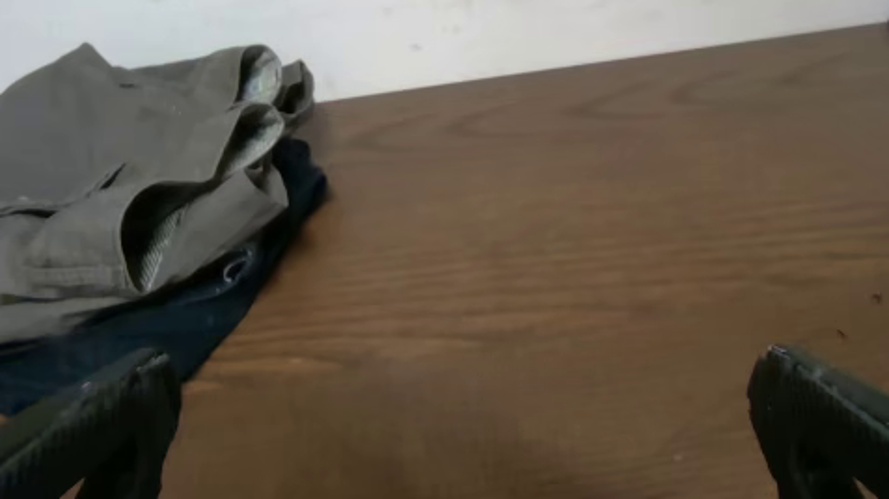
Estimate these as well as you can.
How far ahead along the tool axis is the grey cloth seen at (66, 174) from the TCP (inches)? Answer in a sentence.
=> The fingertips would draw level with the grey cloth seen at (66, 174) after a forward move of 11.1 inches.
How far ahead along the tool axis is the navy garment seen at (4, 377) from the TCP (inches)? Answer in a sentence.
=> The fingertips would draw level with the navy garment seen at (4, 377) after a forward move of 6.0 inches.
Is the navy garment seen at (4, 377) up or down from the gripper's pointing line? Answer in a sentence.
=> In the gripper's own frame, pointing straight at the navy garment seen at (4, 377) requires the gripper to move down.
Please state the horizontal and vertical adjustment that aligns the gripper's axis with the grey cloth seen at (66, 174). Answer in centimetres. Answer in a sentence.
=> The sideways and vertical offset from the gripper's axis to the grey cloth seen at (66, 174) is 26.4 centimetres to the left and 10.7 centimetres down.
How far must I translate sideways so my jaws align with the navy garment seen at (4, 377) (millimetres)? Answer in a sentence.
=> The side-to-side move that centers the gripper on the navy garment seen at (4, 377) is 233 millimetres to the left.
